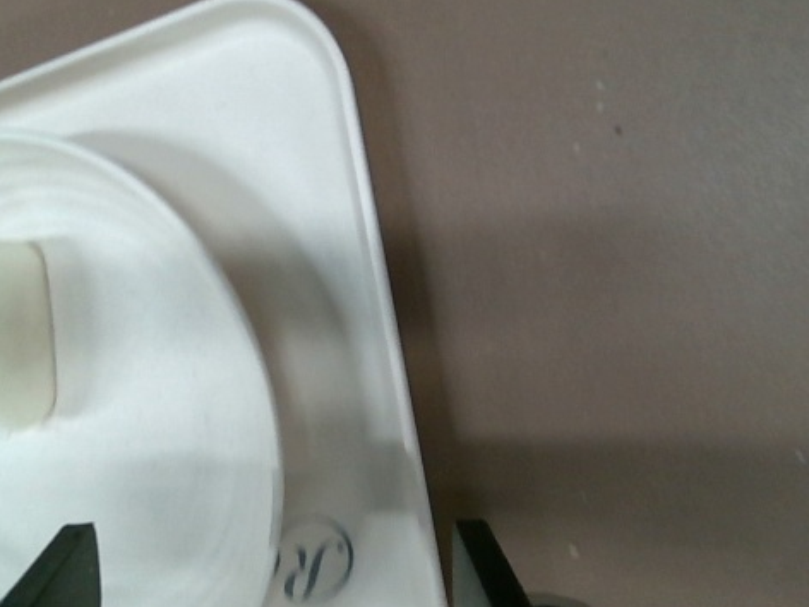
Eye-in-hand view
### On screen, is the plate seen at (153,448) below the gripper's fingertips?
no

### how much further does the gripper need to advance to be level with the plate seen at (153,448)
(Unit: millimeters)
60

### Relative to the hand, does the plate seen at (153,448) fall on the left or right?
left

